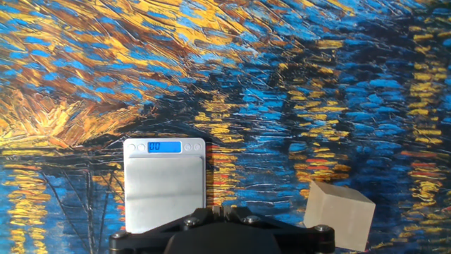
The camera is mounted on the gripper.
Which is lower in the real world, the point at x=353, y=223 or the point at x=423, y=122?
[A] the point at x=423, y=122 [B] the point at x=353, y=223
A
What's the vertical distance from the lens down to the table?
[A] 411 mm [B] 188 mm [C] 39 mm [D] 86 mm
A
